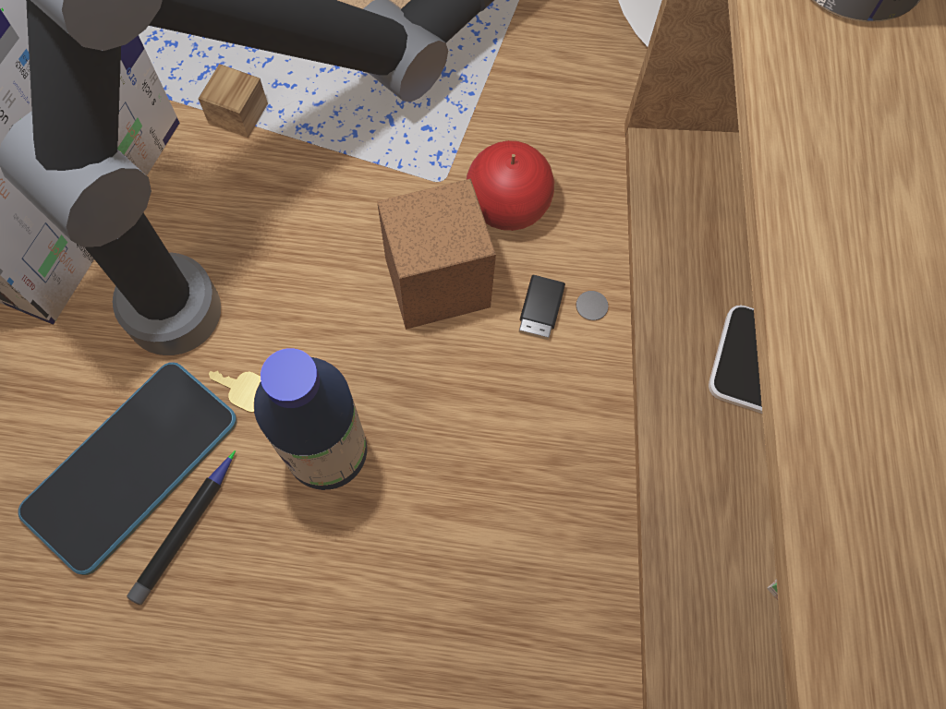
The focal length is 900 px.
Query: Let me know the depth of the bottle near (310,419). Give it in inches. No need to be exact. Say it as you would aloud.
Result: Twenty inches
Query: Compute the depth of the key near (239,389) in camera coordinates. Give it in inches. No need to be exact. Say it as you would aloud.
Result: Twenty-five inches
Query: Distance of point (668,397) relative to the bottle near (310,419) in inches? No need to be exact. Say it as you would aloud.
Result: Ten inches
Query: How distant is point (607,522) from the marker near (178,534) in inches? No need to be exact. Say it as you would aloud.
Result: Eleven inches
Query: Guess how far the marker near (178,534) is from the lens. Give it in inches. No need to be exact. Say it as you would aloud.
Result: Twenty-four inches
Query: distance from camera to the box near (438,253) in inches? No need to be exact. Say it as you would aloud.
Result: Twenty-three inches
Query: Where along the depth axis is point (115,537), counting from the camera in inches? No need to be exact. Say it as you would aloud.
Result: Twenty-four inches
